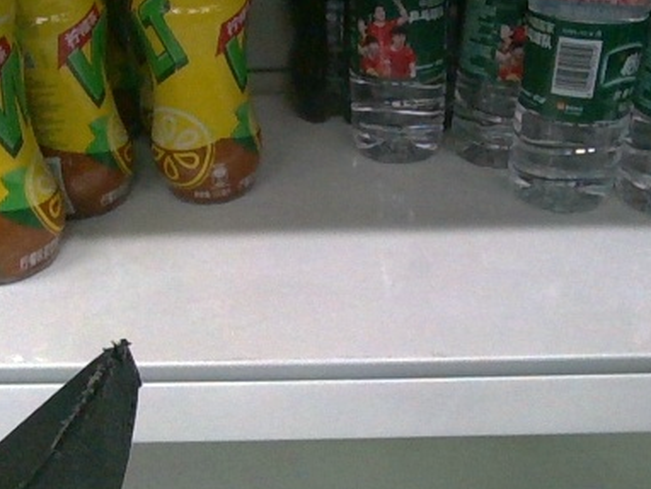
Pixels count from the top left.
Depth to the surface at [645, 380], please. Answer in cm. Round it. Maybe 30 cm.
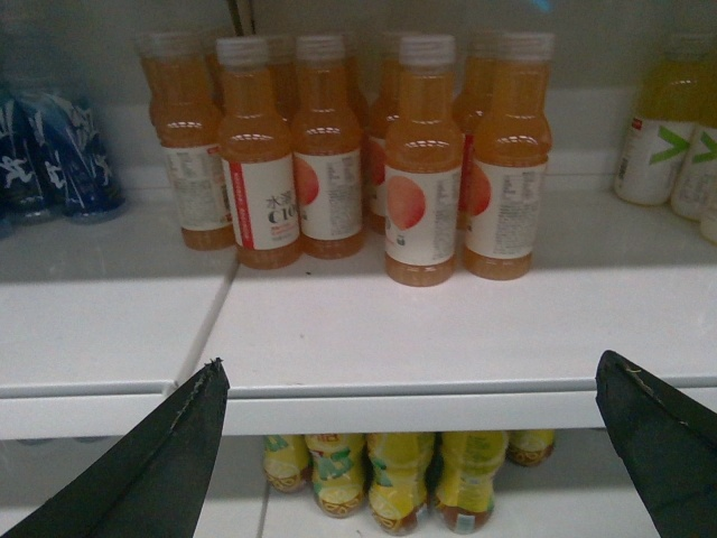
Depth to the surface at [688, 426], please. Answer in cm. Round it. Maybe 7 cm.
